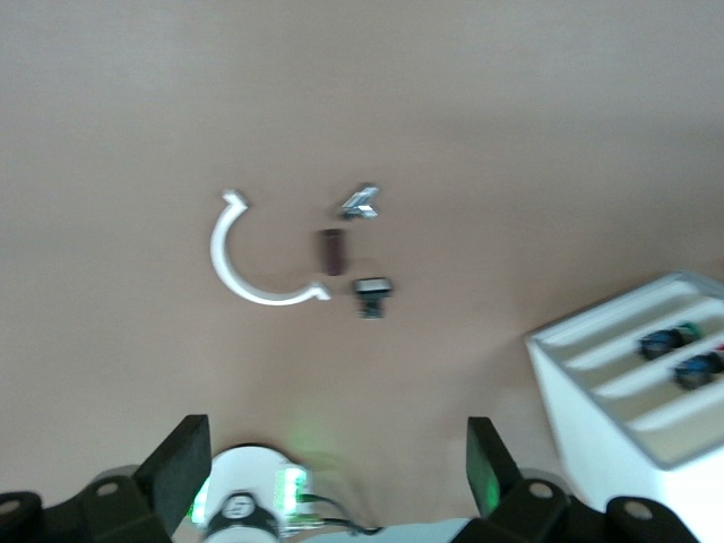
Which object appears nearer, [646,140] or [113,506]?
[113,506]

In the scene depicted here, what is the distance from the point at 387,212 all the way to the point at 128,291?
38.0cm

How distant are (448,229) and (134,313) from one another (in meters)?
0.470

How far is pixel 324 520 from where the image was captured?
85.1 cm

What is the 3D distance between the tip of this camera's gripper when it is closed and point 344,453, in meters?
0.680

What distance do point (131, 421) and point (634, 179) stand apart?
0.867 m

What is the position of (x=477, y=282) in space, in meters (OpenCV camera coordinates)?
(0.175, 0.009, 0.684)

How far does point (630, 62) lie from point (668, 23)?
60mm

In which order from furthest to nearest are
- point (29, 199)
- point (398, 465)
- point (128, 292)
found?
point (398, 465)
point (128, 292)
point (29, 199)

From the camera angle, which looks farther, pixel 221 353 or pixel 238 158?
pixel 221 353

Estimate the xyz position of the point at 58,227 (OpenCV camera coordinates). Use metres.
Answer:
(-0.399, -0.063, 0.564)

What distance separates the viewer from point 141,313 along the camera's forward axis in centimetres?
62.9

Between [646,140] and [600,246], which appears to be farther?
[600,246]

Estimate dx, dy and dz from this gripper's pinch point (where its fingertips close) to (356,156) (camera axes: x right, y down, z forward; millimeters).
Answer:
(-1, -220, 416)

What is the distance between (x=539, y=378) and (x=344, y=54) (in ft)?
2.027

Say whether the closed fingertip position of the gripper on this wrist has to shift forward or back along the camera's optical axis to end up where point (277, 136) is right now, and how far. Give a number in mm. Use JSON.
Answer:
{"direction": "forward", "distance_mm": 391}

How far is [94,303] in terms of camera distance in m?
0.613

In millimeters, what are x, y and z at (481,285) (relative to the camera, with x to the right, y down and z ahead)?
(182, 15, 688)

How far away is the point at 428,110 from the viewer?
1.862 ft

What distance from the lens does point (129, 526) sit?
85mm

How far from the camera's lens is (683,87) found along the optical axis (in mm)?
601

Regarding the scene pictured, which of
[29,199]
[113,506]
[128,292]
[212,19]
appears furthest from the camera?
[128,292]

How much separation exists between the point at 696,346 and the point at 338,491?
0.639 metres

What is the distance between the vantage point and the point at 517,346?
748 millimetres

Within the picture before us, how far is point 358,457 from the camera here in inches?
31.61

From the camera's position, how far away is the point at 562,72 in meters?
0.571

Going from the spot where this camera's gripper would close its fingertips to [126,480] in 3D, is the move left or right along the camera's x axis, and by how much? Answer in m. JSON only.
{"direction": "left", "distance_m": 0.050}
